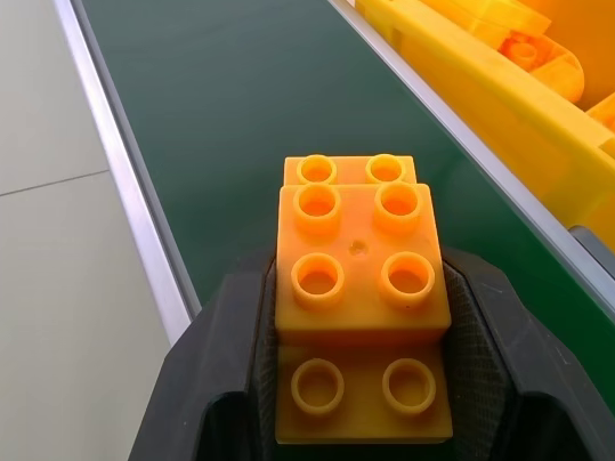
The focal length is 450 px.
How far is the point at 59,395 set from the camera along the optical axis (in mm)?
158

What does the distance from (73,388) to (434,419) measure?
135 mm

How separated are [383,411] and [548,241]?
2.47 inches

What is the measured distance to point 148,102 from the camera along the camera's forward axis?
0.139m

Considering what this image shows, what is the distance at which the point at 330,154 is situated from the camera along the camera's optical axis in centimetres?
12.6

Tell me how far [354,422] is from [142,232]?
2.73 inches

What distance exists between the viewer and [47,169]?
216 millimetres

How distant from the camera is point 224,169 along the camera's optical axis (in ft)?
0.403

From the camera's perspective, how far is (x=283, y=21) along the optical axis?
16.1cm

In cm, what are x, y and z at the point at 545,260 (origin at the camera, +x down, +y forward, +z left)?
(0.7, 10.7, -5.7)

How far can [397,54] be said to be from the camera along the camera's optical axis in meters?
0.149

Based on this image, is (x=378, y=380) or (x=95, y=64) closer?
(x=378, y=380)

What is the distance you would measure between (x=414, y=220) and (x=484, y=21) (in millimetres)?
143

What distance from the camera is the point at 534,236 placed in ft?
0.361

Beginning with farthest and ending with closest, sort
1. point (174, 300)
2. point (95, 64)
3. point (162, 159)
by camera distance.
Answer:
point (95, 64) → point (162, 159) → point (174, 300)

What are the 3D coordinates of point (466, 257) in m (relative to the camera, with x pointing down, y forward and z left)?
(0.005, 0.083, -0.029)

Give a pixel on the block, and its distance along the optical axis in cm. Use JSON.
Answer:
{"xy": [362, 288], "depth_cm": 7.9}

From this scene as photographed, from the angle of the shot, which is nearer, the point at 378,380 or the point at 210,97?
the point at 378,380
